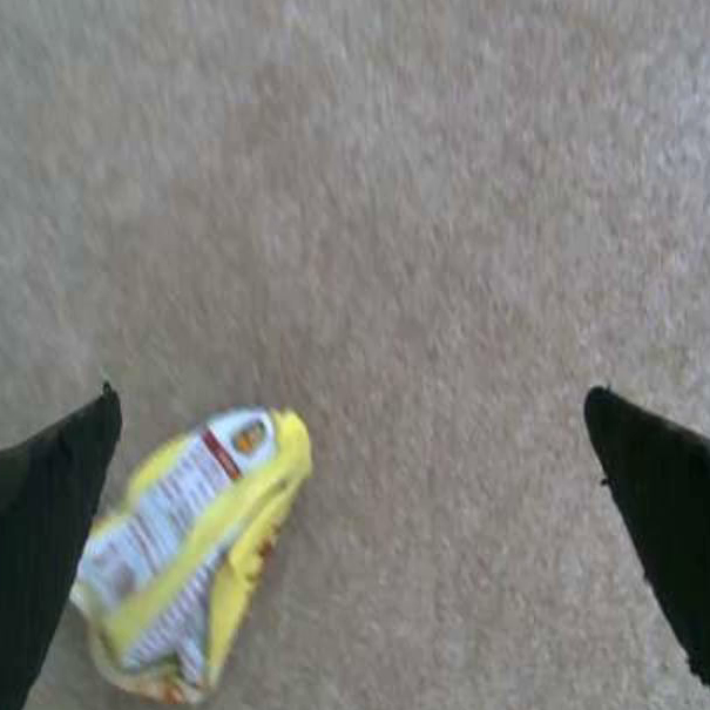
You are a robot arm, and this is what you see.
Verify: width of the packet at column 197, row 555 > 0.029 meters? Yes.
